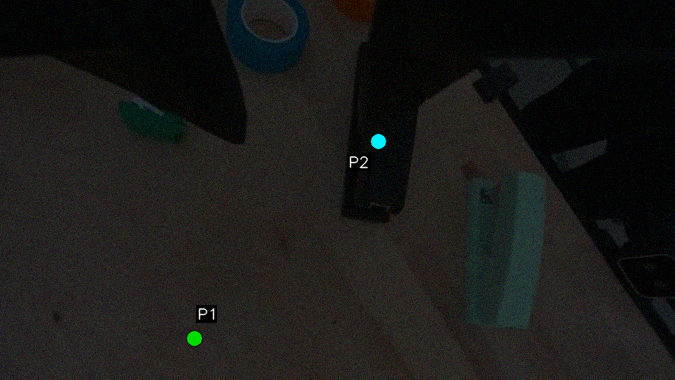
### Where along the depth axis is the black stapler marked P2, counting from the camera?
22.8 centimeters

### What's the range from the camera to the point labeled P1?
20.3 centimeters

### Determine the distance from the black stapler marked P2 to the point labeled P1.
16.6 centimeters

